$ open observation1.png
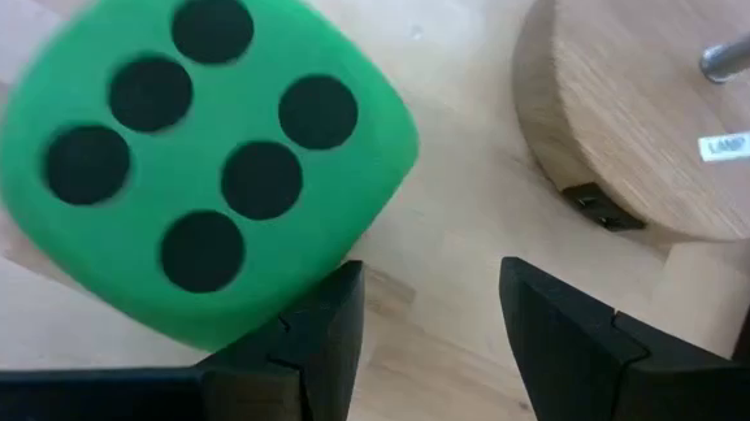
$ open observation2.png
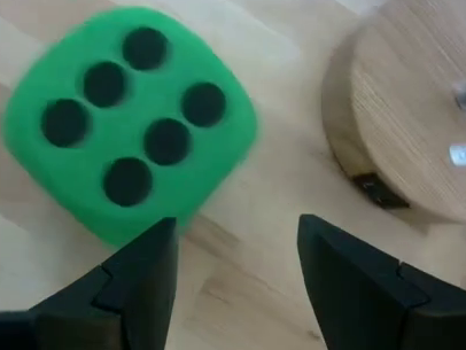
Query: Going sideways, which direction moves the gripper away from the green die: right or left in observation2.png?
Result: right
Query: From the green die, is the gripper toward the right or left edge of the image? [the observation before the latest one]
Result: right
